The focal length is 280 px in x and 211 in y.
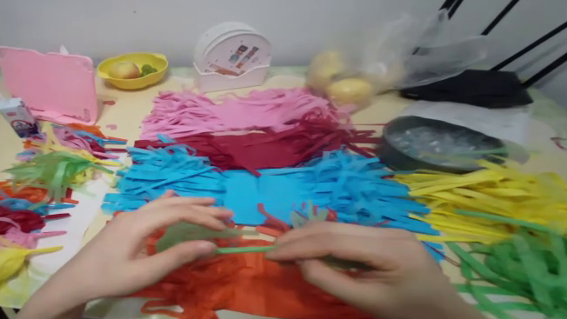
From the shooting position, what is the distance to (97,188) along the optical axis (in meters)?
0.41

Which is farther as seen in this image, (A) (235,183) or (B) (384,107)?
(B) (384,107)

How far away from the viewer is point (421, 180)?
58.1cm

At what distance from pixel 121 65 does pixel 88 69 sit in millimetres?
193

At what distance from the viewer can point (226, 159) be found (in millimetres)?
511

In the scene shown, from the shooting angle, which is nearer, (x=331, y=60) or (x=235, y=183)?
(x=235, y=183)

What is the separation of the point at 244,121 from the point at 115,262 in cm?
50.0

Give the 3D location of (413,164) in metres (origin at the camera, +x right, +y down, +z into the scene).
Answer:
(0.187, 0.014, 0.583)

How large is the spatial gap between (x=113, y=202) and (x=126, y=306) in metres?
0.20

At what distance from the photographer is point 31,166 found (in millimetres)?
364

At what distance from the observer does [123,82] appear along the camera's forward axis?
62.6cm

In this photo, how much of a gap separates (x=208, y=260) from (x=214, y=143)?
0.30m

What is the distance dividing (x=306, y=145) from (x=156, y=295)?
41.5 cm

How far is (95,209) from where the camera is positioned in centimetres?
37.6

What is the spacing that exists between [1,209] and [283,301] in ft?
1.41

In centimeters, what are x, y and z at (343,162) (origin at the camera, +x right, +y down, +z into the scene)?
(8.2, 0.8, 52.2)

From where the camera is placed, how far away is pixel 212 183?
459 mm

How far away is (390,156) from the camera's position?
611mm

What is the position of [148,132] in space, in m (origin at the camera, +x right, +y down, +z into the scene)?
(-0.272, -0.082, 0.547)

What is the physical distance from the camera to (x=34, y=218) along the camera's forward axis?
309 millimetres
